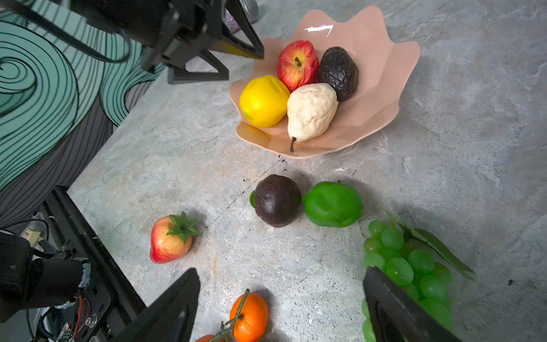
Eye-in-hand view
- In a swap of the grapes at pixel <408, 266> and the dark fruit at pixel <276, 201>, is the dark fruit at pixel <276, 201>'s trip across the image toward the right or left?
1. right
2. left
- 1.
- Suppose the robot picks up the grapes at pixel <408, 266>, then the strawberry at pixel <170, 239>. Which way does its hand move between the picks, left or right?
1. left
2. right
- 1.
- If the strawberry at pixel <170, 239> were removed, would the number of items to the left of the gripper, from the camera's view, go down?
1. yes
2. no
- 1.
